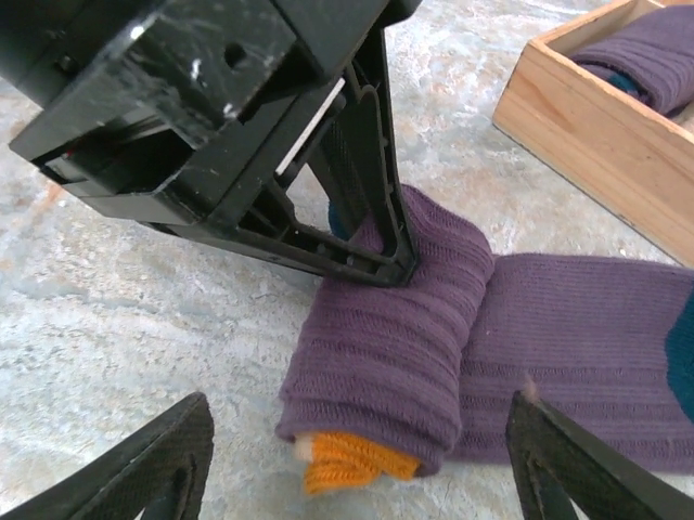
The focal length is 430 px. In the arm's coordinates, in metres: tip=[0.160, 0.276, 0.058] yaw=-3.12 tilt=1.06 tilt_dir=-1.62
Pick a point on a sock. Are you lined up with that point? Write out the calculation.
Sock: at (648, 54)
Spot straight below the gripper: (351, 434)
Error right in the image ≈ 0.145 m
Error up in the image ≈ 0.176 m
Image right, in the arm's axes = (cos(yaw), sin(yaw)) = (cos(-3.12), sin(-3.12)) = (-1.000, -0.022)
Image up, in the arm's axes = (-sin(yaw), cos(yaw)) = (0.022, -1.000)
Move = error right × image right + error up × image up = 0.145 × (-1.000, -0.022) + 0.176 × (0.022, -1.000) = (-0.141, -0.179) m
New position = tip + move = (0.160, 0.276) + (-0.141, -0.179) = (0.019, 0.097) m
Length of the move = √((-0.141)² + (-0.179)²) = 0.228 m
Lined up (within 0.02 m)? 0.228 ≥ 0.02, so no
